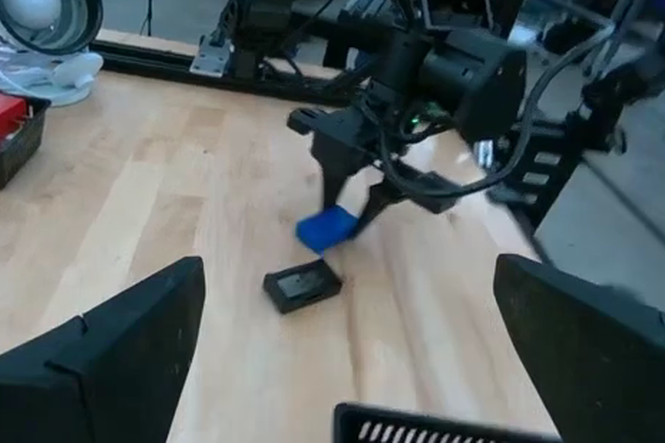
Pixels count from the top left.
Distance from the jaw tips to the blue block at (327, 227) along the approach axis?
325 mm ahead.
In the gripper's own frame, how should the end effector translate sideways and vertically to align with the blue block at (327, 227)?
Move the gripper 11 mm right and 136 mm down.
